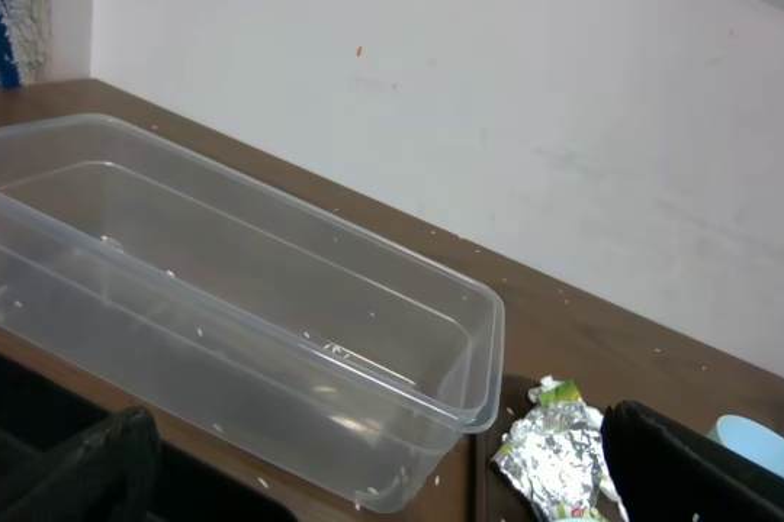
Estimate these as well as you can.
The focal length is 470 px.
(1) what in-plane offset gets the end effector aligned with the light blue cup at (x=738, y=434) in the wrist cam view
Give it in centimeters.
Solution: Right by 23.3 centimeters and down by 16.3 centimeters
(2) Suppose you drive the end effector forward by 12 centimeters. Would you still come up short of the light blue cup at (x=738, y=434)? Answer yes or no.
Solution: Yes
